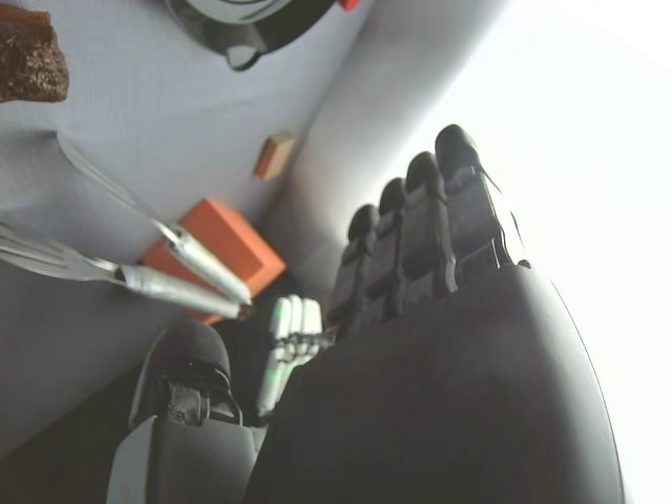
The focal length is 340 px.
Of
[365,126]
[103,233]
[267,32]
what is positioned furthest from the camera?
[365,126]

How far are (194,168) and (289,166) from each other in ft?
0.541

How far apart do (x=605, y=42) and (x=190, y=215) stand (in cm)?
41.9

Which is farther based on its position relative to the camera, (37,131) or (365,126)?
(365,126)

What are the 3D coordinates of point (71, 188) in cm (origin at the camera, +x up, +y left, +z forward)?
(5.5, 19.8, 23.5)

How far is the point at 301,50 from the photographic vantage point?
11.93 inches

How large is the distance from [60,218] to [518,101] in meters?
0.399

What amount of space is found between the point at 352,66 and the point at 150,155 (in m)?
0.227

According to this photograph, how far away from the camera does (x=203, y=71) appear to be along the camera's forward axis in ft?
0.794

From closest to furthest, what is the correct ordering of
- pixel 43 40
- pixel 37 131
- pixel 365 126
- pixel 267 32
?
pixel 43 40
pixel 37 131
pixel 267 32
pixel 365 126

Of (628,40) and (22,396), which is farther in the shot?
(22,396)

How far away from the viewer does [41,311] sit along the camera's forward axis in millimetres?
321

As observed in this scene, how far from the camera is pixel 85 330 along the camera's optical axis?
416mm

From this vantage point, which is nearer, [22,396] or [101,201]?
[101,201]

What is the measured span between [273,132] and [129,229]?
0.172m

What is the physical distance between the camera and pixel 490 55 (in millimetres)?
317

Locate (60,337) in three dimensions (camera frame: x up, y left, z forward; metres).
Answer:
(-0.079, 0.339, 0.386)

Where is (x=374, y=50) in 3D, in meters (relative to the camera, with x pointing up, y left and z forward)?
(0.223, -0.015, 0.355)

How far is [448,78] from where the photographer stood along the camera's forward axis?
34.3 centimetres

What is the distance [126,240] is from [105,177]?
10.0 cm

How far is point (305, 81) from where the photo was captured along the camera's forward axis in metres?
0.344

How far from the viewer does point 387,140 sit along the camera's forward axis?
15.87 inches

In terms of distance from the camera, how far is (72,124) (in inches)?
7.83
